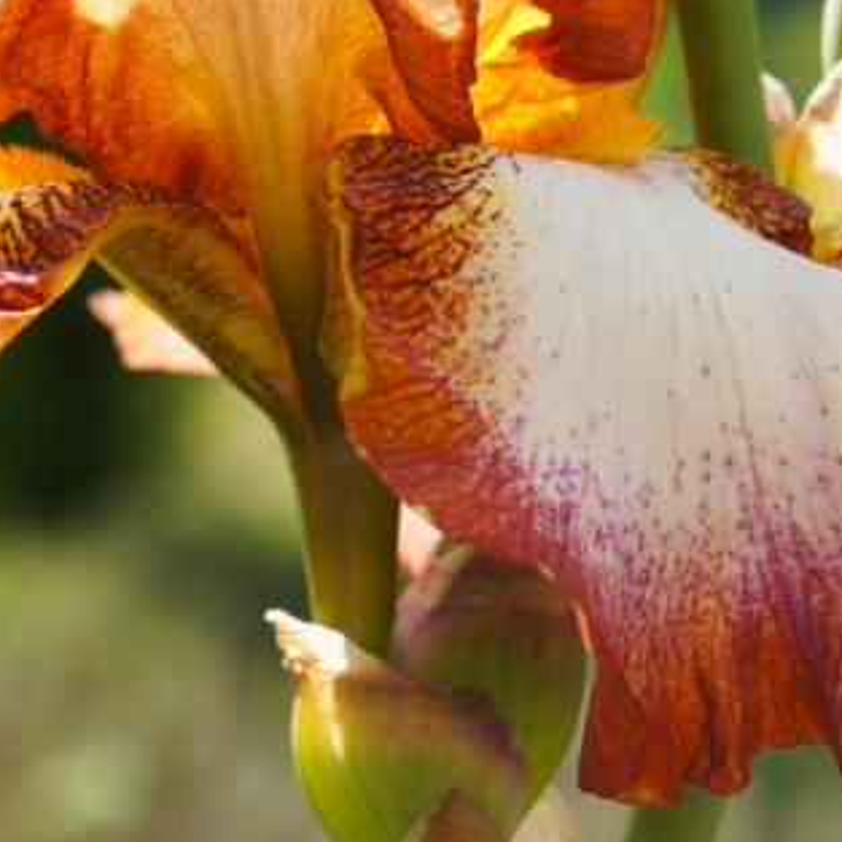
- How far away from the viewer does the veined petal at pixel (743, 445) sit? (Unit: mm) Tell me briefly.
- Maybe 264 mm.
- Checking: how far is the green bud sheath at pixel (391, 746) from the veined petal at pixel (743, 445)? (Unit: mm) Tell me briefly.
- Somewhere around 45 mm.
- Between the spot at (819, 299) and the spot at (542, 676), how far is it? (Unit: mm) Tell me briefly.
- Close to 43 mm.
- Please report the distance between the lens and the green bud sheath at pixel (391, 746). (Unit: mm) Tell me briefly.
- 290 mm from the camera.
- Tell me how far into the scene the spot at (819, 299) sits, measured from the camera. (Unit: mm) Tell me briefly.
- Somewhere near 275 mm.
- is the spot at (684, 356) closer than 700 mm to the camera
Return a boolean.
- true
- Compute the depth of the spot at (542, 676) in camera coordinates. (Unit: mm) Tell me briefly.
- Estimated at 297 mm.
